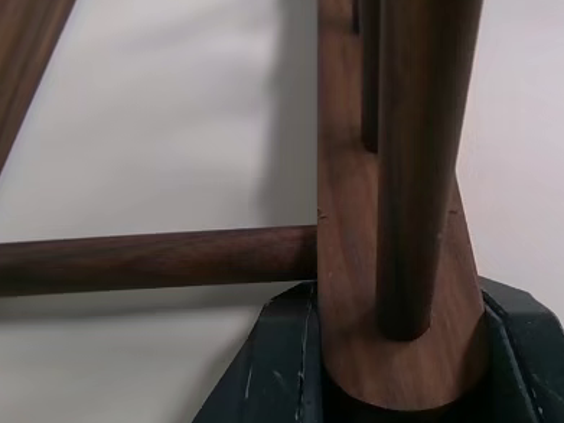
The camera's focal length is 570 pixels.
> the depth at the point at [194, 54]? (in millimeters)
160 millimeters.
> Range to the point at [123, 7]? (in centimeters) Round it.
18 centimeters.
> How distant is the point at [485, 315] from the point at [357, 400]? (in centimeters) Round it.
2 centimeters.
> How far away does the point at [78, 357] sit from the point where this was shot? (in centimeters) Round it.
10 centimeters.
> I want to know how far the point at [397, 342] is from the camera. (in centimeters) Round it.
8 centimeters.
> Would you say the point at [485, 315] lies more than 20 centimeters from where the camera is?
Nope.
